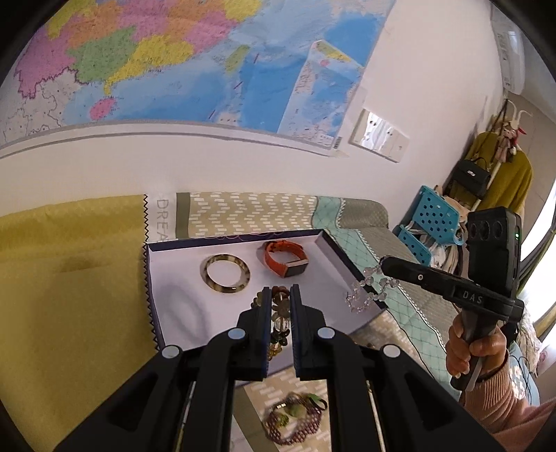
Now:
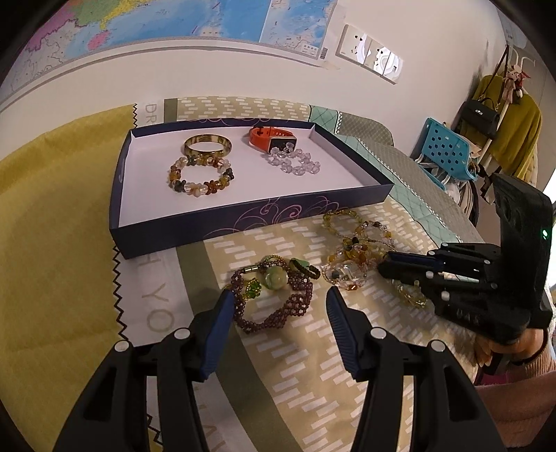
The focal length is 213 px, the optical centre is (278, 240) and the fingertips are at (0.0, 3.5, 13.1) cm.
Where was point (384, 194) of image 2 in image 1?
[377, 315]
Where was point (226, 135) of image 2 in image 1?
[243, 255]
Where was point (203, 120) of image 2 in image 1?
[221, 238]
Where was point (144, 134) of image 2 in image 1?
[161, 248]
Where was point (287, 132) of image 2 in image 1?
[298, 247]
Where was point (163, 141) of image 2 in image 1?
[181, 255]
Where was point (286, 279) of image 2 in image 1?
[305, 412]
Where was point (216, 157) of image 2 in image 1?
[238, 291]
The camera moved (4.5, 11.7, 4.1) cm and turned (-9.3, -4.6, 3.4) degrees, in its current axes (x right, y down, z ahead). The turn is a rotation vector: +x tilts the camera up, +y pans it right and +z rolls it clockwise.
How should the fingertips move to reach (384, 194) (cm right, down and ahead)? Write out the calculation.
In image 1: (377, 315)
Lens distortion: too large to triangulate
Depth by eye ≈ 24.5 cm
Right of the camera ≈ 13.5 cm
Down from the camera ≈ -5.8 cm
Offset = (right, down, depth) - fingertips = (13.5, -5.8, 24.5) - (0.0, 3.5, 13.1) = (13.5, -9.3, 11.4) cm
Would closing now pinch that exact spot? no
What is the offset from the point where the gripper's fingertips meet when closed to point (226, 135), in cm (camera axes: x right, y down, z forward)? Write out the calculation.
In image 1: (243, 255)
Lens distortion: too large to triangulate
Depth by eye ≈ 27.0 cm
Right of the camera ≈ -7.4 cm
Down from the camera ≈ -14.8 cm
Offset = (right, down, depth) - fingertips = (-7.4, -14.8, 27.0) - (0.0, 3.5, 13.1) = (-7.4, -18.3, 13.9) cm
Would closing now pinch that exact spot? no
